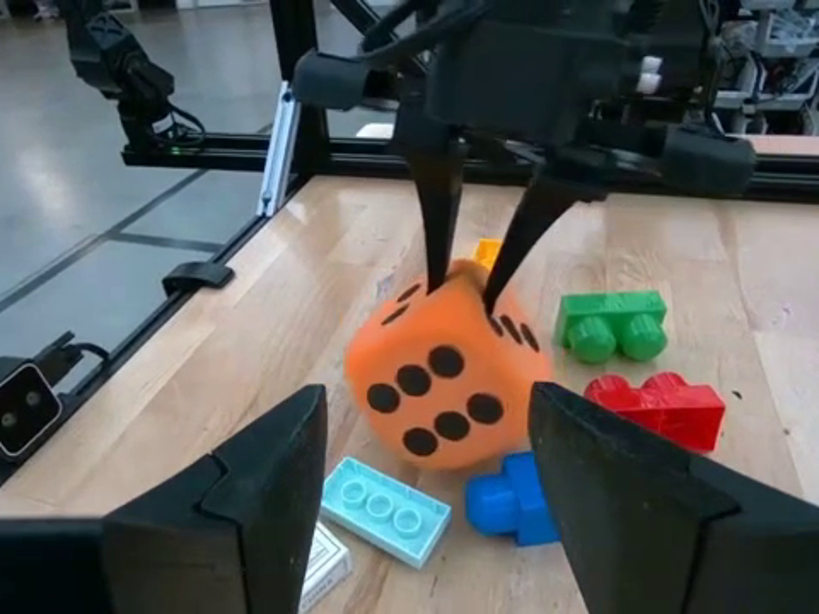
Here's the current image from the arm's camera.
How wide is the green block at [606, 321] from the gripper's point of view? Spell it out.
four centimetres
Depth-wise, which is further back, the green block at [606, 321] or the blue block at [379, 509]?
the green block
